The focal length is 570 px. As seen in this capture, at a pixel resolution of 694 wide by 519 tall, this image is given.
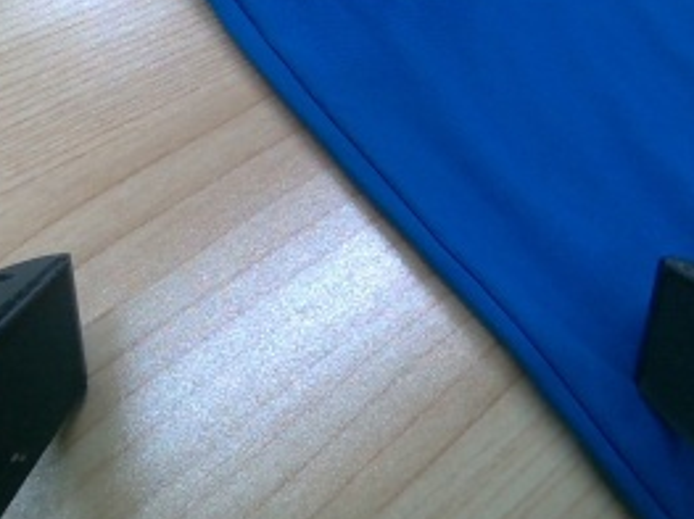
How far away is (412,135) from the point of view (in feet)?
0.390

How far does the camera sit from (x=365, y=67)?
126mm

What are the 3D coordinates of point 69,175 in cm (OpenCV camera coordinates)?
(-5.6, -1.7, 11.0)

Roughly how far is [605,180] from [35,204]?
113 mm

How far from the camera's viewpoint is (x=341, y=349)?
0.327 ft

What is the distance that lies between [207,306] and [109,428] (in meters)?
0.025

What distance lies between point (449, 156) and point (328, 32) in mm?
42

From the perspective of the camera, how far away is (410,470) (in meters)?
0.092

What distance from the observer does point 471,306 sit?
10.4 cm

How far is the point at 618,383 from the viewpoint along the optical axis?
0.098 meters

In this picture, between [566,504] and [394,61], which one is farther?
[394,61]

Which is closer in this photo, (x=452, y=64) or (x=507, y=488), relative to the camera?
(x=507, y=488)

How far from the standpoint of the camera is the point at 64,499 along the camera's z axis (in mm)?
86

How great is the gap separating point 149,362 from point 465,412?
0.176 ft

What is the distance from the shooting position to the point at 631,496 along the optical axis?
0.092 metres

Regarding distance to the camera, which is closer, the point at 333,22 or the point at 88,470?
the point at 88,470

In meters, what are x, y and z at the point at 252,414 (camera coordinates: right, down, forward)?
(-0.016, 0.025, 0.094)

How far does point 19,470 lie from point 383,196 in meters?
0.075

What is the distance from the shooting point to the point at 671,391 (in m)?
0.085

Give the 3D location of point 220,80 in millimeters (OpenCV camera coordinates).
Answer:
(-28, -40, 123)
